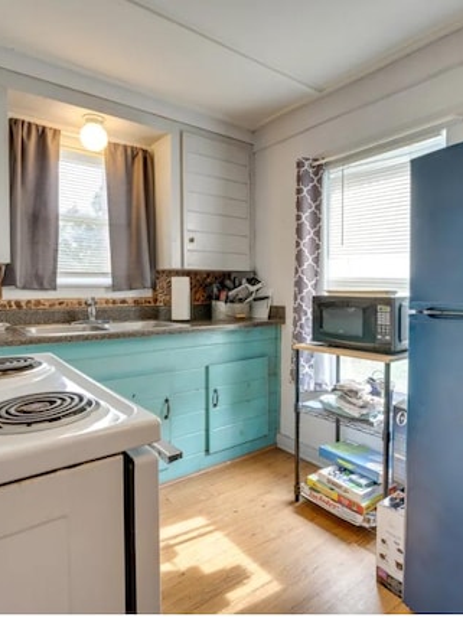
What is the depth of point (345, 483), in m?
2.02
